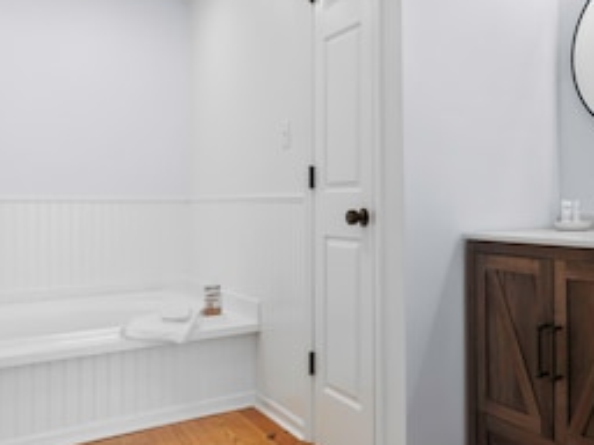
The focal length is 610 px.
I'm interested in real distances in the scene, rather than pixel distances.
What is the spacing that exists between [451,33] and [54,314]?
9.08 feet

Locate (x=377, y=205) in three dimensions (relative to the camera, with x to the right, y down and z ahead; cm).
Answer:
(29, -6, 209)

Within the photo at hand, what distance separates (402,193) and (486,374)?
2.20ft

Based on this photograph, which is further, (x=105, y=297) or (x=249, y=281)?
(x=105, y=297)

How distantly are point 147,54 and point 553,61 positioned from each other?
283 centimetres

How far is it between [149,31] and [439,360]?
315 cm

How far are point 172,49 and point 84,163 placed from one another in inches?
36.0

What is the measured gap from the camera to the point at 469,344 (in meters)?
2.03

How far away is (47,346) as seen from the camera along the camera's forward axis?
2892mm

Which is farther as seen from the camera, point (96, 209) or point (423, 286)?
point (96, 209)

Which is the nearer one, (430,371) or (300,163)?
(430,371)

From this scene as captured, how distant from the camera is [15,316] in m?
3.71

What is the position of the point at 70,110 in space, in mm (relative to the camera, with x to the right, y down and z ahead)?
(-1270, -688, 4131)

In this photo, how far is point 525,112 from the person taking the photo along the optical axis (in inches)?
84.8

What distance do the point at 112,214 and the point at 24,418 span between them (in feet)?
5.38

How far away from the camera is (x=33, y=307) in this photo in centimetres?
398

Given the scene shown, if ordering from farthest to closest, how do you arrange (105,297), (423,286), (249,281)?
(105,297) → (249,281) → (423,286)

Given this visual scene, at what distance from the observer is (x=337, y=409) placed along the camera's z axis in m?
2.39

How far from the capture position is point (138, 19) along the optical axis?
167 inches

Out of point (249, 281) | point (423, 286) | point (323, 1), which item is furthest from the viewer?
point (249, 281)

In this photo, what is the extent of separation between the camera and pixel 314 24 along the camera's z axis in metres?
2.53

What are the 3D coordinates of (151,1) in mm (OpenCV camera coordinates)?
(-860, -1443, 4275)

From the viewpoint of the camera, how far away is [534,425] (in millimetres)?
1730
